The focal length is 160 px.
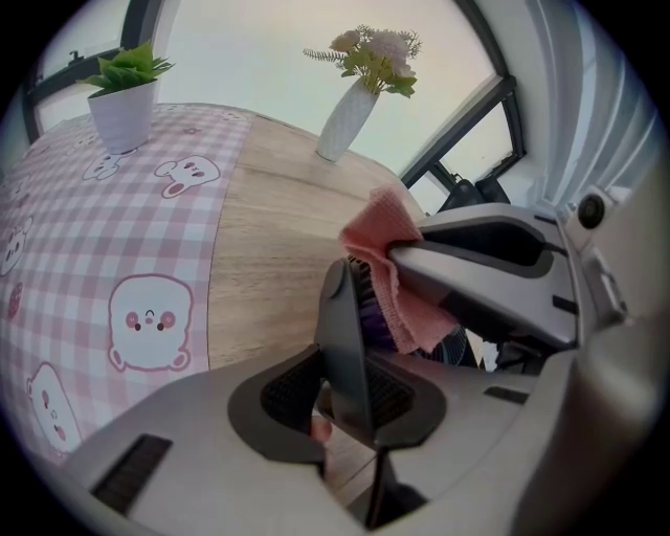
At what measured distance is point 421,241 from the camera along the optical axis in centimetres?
8.1

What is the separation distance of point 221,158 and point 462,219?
0.297 m

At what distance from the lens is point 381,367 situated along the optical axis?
6.8cm

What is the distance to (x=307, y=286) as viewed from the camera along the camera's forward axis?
0.160 metres

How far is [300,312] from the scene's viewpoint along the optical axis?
0.472ft

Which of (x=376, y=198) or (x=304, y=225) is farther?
(x=304, y=225)

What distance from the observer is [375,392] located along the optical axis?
0.226 ft

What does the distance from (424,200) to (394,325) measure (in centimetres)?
155.5

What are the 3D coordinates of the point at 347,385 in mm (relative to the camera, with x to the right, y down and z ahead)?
(9, 72, 83)

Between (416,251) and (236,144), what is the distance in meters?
0.321

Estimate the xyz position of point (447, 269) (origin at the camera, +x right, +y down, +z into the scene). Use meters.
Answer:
(0.053, 0.001, 0.063)

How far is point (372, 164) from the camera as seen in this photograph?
19.53 inches

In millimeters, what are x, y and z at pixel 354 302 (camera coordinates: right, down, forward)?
(14, 22, 102)

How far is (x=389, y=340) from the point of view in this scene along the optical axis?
0.090 m

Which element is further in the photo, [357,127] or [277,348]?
[357,127]

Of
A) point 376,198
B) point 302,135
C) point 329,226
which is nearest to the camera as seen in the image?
point 376,198

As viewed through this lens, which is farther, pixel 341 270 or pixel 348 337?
pixel 341 270

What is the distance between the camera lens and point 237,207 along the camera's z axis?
15.8 cm

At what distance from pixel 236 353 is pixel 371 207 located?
137 millimetres

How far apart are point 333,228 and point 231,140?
0.816ft

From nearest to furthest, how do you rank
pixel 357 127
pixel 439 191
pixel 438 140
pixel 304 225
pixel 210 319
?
pixel 210 319 → pixel 304 225 → pixel 357 127 → pixel 438 140 → pixel 439 191

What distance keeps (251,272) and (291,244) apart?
0.056m

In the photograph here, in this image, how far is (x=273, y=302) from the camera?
5.34 inches
